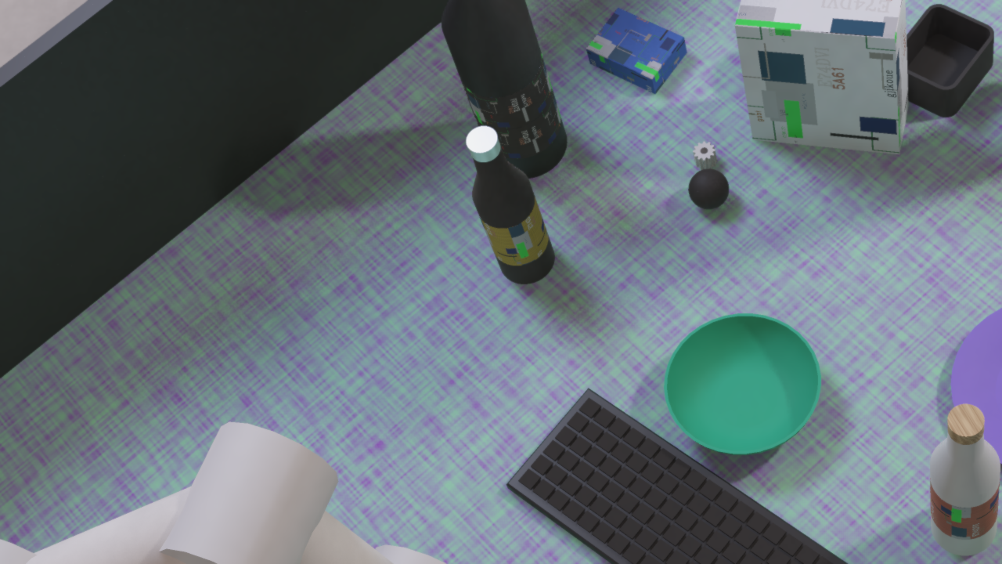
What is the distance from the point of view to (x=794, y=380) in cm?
185.8

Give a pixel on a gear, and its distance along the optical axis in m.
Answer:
[704,156], 1.996 m

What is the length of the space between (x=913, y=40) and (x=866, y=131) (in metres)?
0.125

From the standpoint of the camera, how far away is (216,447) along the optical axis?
1.465 meters

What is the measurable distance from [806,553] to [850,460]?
0.363 ft

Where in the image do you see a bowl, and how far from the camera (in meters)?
(742, 384), 1.876 meters

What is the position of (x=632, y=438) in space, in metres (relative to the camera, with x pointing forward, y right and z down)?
(1.856, 0.130, 0.154)

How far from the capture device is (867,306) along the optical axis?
6.215 ft

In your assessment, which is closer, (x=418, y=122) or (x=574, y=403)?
(x=574, y=403)

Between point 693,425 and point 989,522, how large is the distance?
0.994 ft

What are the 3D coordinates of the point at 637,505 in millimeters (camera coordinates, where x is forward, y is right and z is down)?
(1823, 132, 216)

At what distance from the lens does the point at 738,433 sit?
1850mm

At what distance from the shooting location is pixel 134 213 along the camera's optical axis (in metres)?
2.040

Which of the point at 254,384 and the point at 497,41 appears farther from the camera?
the point at 254,384

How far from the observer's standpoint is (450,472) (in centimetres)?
189.7

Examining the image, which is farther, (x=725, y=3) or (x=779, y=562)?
(x=725, y=3)

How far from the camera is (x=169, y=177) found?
2.041 m

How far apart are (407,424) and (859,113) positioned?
1.840ft

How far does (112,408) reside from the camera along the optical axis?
201.6 cm
